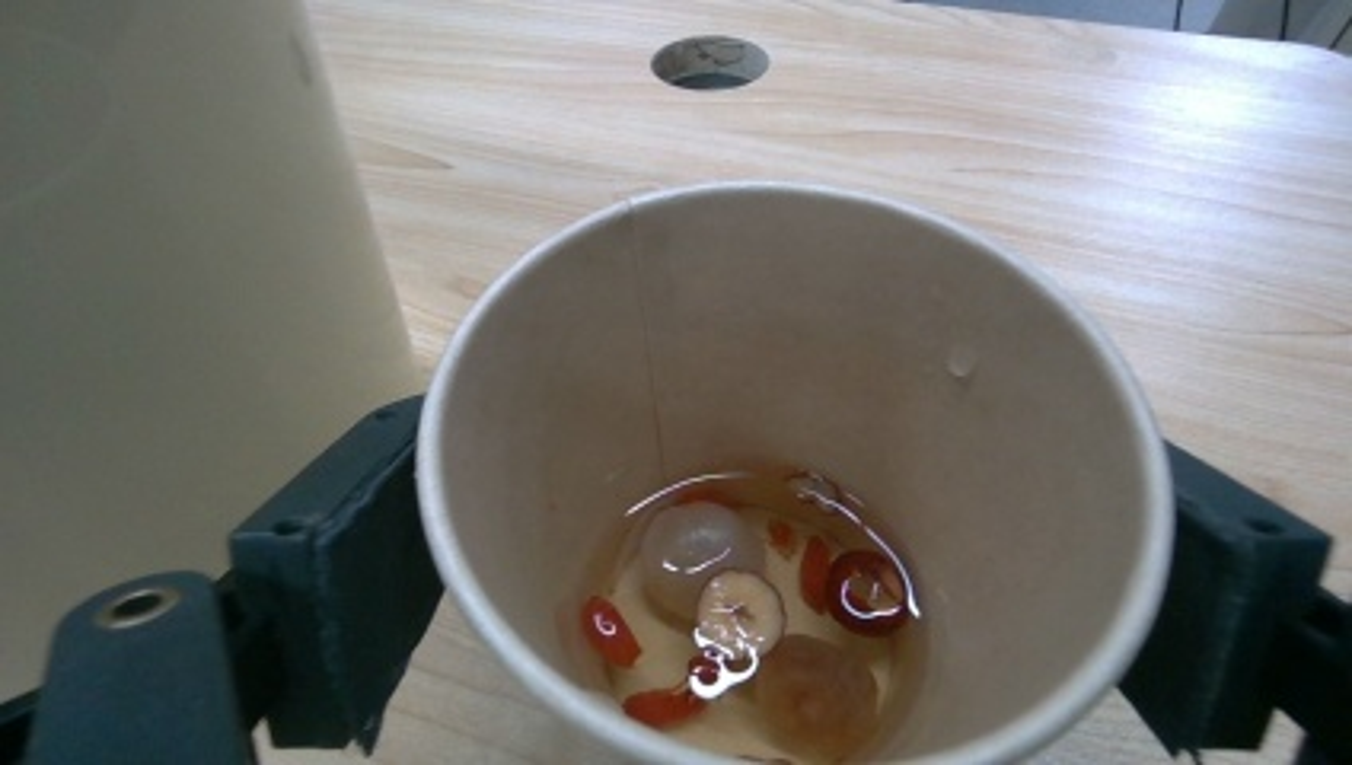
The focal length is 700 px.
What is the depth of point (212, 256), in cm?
9.3
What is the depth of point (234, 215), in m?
0.094
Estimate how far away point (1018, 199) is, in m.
0.225
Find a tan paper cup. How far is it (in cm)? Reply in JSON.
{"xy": [747, 323], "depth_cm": 9.7}
